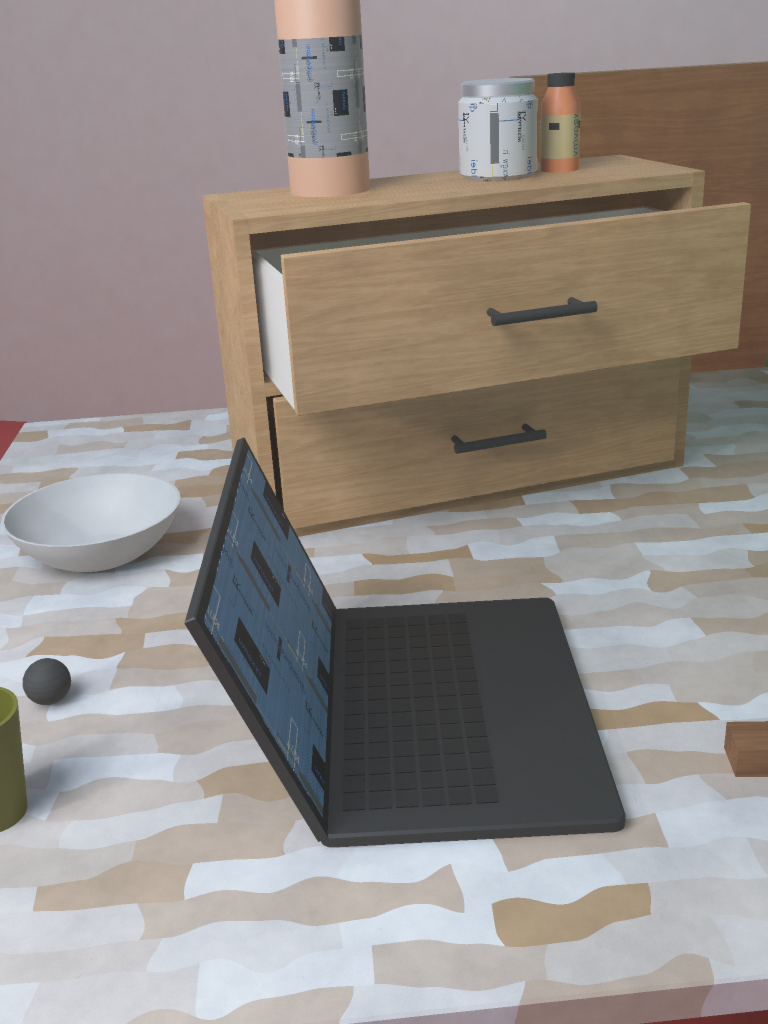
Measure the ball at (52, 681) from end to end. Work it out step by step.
Real size: about 3.9 cm
Opposite edges: (22, 681), (70, 681)
Size in pixels = 70 - 22 = 48 px
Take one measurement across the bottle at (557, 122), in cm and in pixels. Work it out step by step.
Real size: about 4.2 cm
Opposite edges: (541, 122), (579, 123)
Size in pixels = sqrt((579 - 541)^2 + (123 - 122)^2) = 38 px
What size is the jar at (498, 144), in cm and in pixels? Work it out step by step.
Real size: about 10.4 cm
Opposite edges: (498, 78), (498, 180)
Size in pixels = 180 - 78 = 102 px
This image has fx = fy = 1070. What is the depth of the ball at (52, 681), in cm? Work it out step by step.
Distance = focal length * real size / size in pixels = 1070 * 3.9 / 48 = 86.9 cm
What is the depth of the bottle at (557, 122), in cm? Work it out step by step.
Distance = focal length * real size / size in pixels = 1070 * 4.2 / 38 = 118.3 cm
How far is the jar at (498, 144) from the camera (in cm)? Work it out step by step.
Distance = focal length * real size / size in pixels = 1070 * 10.4 / 102 = 109.1 cm
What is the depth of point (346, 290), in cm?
97.2
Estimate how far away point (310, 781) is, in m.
0.743
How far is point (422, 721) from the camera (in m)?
0.845
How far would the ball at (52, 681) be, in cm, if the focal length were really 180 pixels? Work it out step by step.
Distance = focal length * real size / size in pixels = 180 * 3.9 / 48 = 14.6 cm
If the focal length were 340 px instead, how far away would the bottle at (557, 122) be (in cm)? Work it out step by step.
Distance = focal length * real size / size in pixels = 340 * 4.2 / 38 = 37.6 cm
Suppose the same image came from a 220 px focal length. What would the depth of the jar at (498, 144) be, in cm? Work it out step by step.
Distance = focal length * real size / size in pixels = 220 * 10.4 / 102 = 22.4 cm
